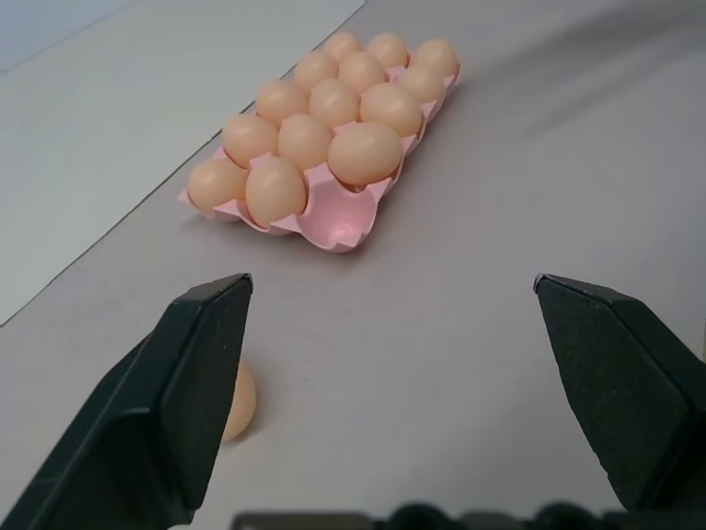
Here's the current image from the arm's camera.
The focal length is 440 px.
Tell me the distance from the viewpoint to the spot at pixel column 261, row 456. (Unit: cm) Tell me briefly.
19.8 centimeters, roughly.
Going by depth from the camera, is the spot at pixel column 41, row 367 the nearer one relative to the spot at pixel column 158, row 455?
no
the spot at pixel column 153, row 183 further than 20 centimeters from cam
yes
